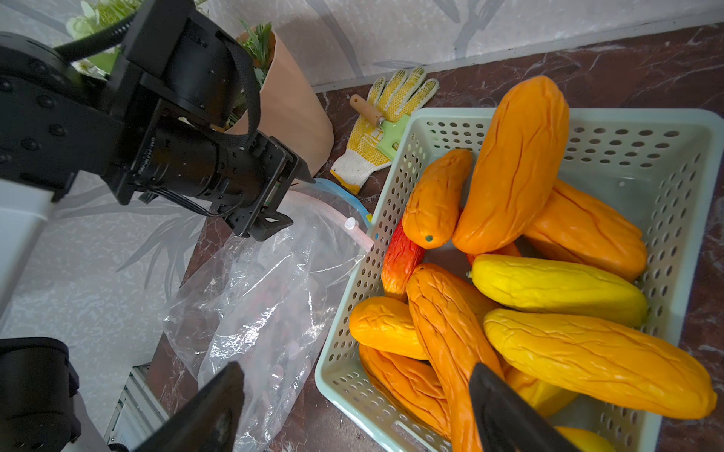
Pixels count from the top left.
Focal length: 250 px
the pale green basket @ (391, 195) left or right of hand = right
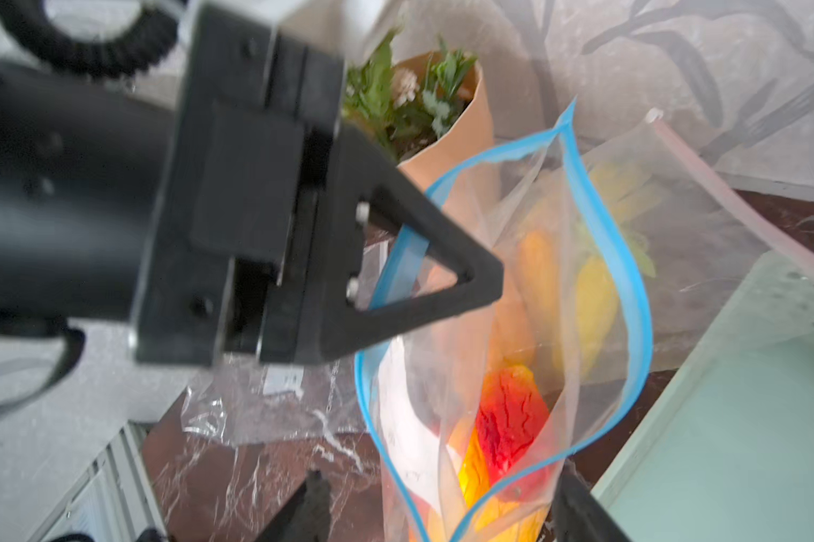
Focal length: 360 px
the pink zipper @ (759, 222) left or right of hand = right
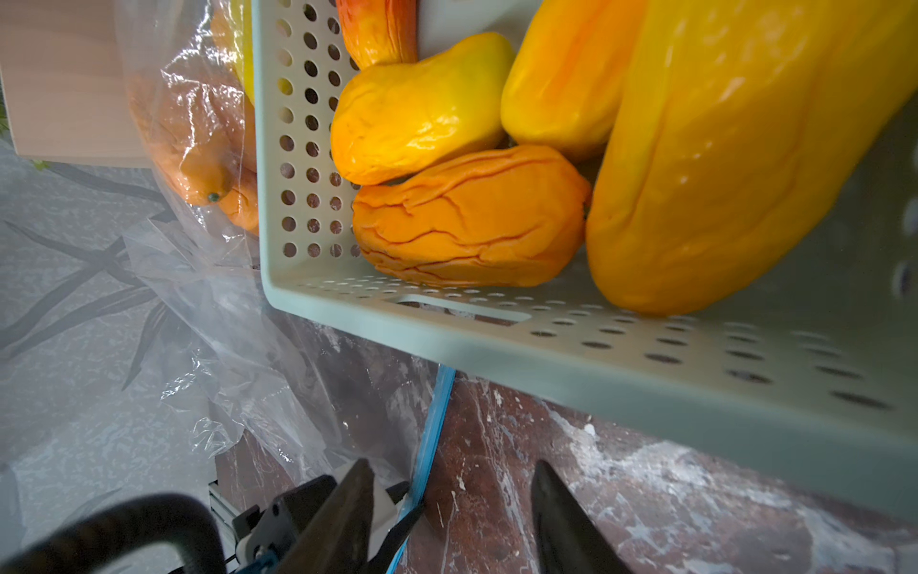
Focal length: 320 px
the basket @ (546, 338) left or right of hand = right
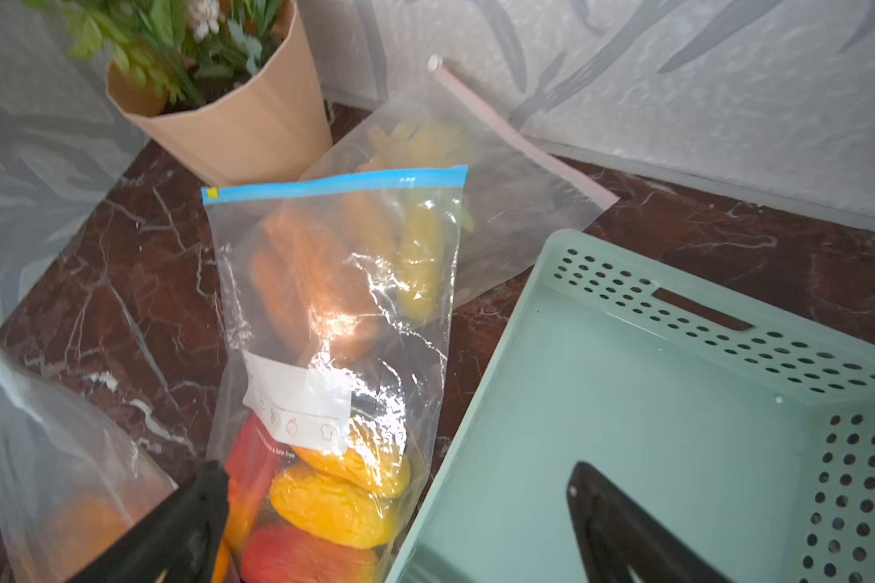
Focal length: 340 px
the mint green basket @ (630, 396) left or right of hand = right
